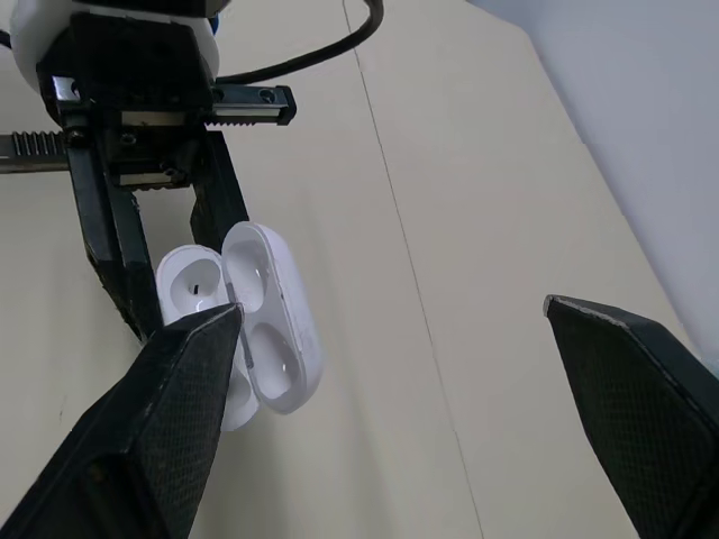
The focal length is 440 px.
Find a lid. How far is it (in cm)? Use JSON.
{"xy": [281, 341], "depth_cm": 10.5}
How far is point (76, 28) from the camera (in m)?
0.12
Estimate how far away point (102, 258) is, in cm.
12.5
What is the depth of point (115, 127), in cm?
13.1
